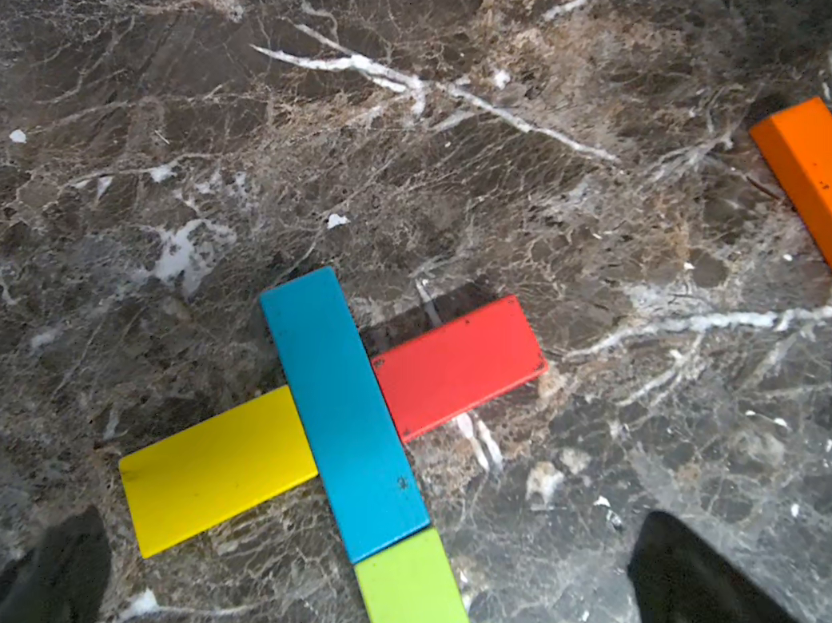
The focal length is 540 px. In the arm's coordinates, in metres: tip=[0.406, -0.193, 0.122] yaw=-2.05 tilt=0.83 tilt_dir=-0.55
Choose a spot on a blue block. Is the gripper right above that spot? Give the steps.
Blue block: at (343, 411)
Going straight down, the gripper lands at: (339, 494)
Error right in the picture ~ 0.002 m
Error up in the picture ~ 0.025 m
Picture right, in the arm's axes = (cos(yaw), sin(yaw)) = (cos(-2.05), sin(-2.05)) = (-0.461, -0.887)
Picture up, in the arm's axes = (-sin(yaw), cos(yaw)) = (0.887, -0.461)
Move = error right * picture right + error up * picture up = 0.002 * (-0.461, -0.887) + 0.025 * (0.887, -0.461) = (0.021, -0.013) m
Target = tip + move = (0.406, -0.193) + (0.021, -0.013) = (0.427, -0.206) m
Distance to move = sqrt(0.021**2 + (-0.013)**2) = 0.025 m
Lined up (within 0.02 m)? 0.025 >= 0.02, so no
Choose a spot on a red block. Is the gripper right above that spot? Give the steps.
Red block: at (476, 358)
Going straight down, the gripper lands at: (339, 494)
Error right in the picture ~ 0.049 m
Error up in the picture ~ 0.042 m
Picture right, in the arm's axes = (cos(yaw), sin(yaw)) = (cos(-2.05), sin(-2.05)) = (-0.461, -0.887)
Picture up, in the arm's axes = (-sin(yaw), cos(yaw)) = (0.887, -0.461)
Move = error right * picture right + error up * picture up = 0.049 * (-0.461, -0.887) + 0.042 * (0.887, -0.461) = (0.015, -0.063) m
Target = tip + move = (0.406, -0.193) + (0.015, -0.063) = (0.421, -0.256) m
Distance to move = sqrt(0.015**2 + (-0.063)**2) = 0.065 m
Lined up (within 0.02 m)? 0.065 >= 0.02, so no
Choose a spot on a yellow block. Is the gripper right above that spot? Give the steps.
Yellow block: at (225, 464)
Going straight down, the gripper lands at: (339, 494)
Error right in the picture ~ -0.037 m
Error up in the picture ~ 0.009 m
Picture right, in the arm's axes = (cos(yaw), sin(yaw)) = (cos(-2.05), sin(-2.05)) = (-0.461, -0.887)
Picture up, in the arm's axes = (-sin(yaw), cos(yaw)) = (0.887, -0.461)
Move = error right * picture right + error up * picture up = -0.037 * (-0.461, -0.887) + 0.009 * (0.887, -0.461) = (0.025, 0.029) m
Target = tip + move = (0.406, -0.193) + (0.025, 0.029) = (0.431, -0.164) m
Distance to move = sqrt(0.025**2 + 0.029**2) = 0.038 m
Lined up (within 0.02 m)? 0.038 >= 0.02, so no
